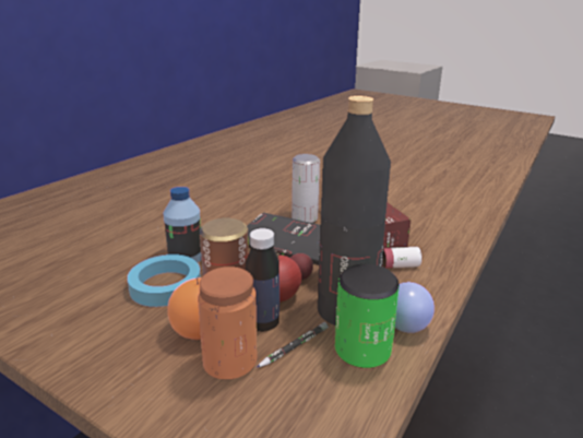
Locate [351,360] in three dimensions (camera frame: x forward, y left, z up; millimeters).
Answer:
(577, -75, -175)

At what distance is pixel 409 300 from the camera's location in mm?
605

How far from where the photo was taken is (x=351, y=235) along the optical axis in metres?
0.58

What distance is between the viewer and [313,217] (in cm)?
93.0

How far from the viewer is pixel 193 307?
59.1 centimetres

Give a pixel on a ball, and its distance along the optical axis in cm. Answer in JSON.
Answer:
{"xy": [413, 308], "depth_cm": 60.2}

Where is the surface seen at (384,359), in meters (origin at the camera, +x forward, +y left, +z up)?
(0.580, -0.117, -0.176)

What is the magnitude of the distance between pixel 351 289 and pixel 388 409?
0.448 feet

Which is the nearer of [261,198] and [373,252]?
[373,252]

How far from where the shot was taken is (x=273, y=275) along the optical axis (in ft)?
2.00

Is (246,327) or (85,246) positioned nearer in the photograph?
(246,327)

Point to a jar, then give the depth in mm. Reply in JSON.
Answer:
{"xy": [227, 322], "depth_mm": 524}

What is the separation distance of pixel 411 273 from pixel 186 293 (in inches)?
14.76

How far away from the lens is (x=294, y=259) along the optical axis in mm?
737

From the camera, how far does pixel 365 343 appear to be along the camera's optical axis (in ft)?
1.83

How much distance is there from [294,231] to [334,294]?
0.27 metres

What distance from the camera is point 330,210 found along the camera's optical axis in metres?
0.59

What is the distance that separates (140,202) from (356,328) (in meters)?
0.64

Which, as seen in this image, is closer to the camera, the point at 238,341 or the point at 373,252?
the point at 238,341

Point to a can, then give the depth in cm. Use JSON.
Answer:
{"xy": [366, 315], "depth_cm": 54.1}
